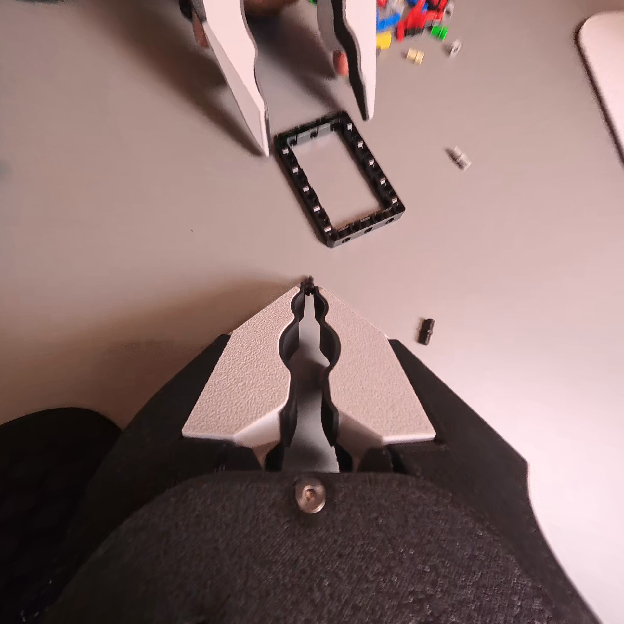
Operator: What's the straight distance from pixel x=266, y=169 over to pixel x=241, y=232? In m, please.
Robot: 0.050 meters
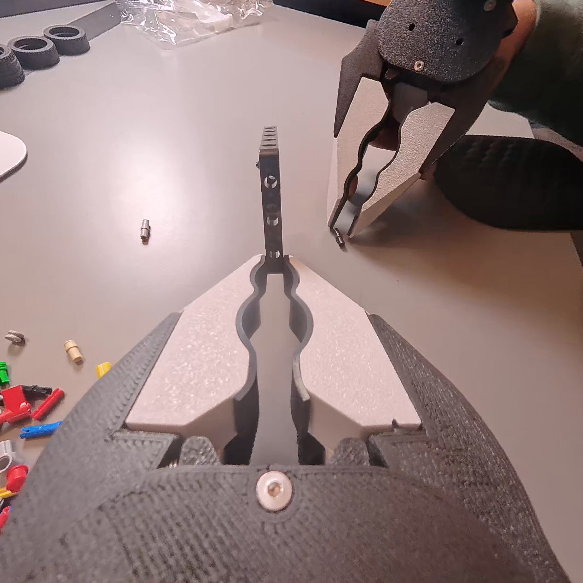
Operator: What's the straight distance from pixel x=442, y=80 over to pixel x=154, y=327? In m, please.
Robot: 0.234 meters
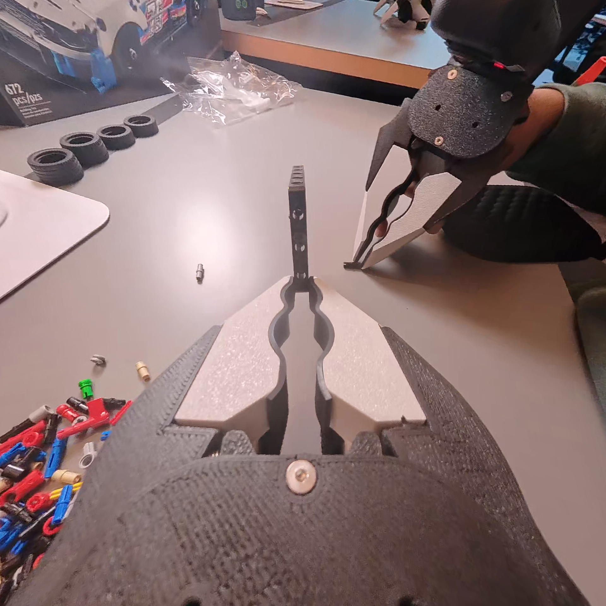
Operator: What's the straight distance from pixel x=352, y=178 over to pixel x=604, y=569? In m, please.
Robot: 0.396 meters
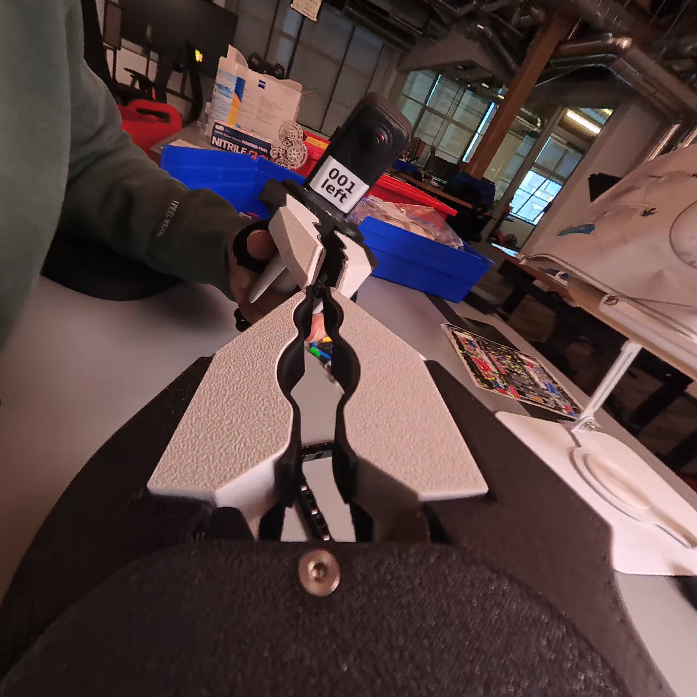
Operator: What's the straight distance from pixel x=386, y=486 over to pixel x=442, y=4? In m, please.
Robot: 6.485 meters
